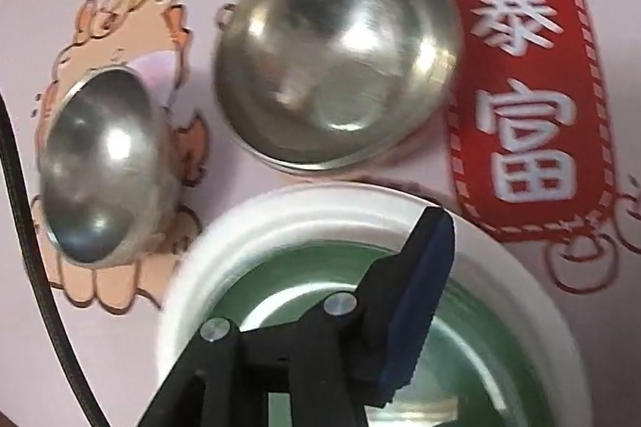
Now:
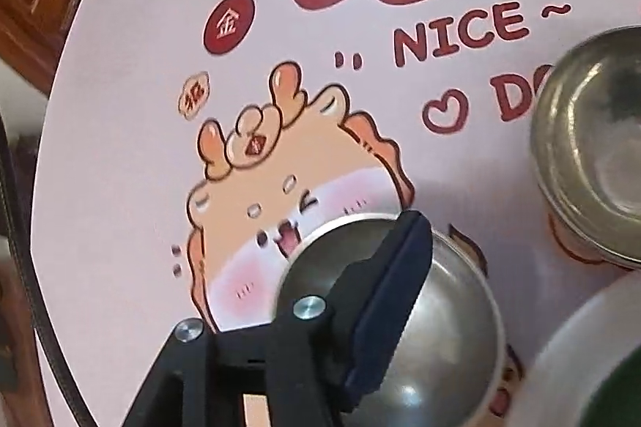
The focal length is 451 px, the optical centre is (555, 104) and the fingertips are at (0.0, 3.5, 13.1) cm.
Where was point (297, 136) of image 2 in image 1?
[135, 18]
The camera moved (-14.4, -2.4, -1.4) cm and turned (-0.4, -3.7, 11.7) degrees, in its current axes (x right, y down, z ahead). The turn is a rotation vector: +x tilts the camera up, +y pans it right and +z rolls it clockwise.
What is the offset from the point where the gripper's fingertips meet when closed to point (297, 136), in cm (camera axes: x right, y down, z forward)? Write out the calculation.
In image 1: (135, 18)
Lens distortion: too large to triangulate
Depth ≈ 26.2 cm
Right of the camera ≈ -17.0 cm
Down from the camera ≈ 2.1 cm
From the fingertips = (right, down, depth) - fingertips = (-17.0, 2.1, 26.2) - (0.0, 3.5, 13.1) = (-17.0, -1.4, 13.1) cm
Between the fingers? no
